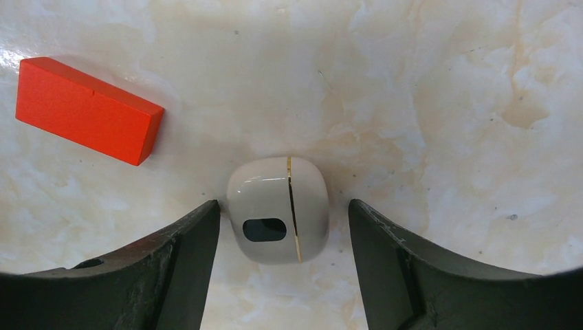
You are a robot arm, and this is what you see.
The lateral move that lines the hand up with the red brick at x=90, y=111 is eight centimetres left.
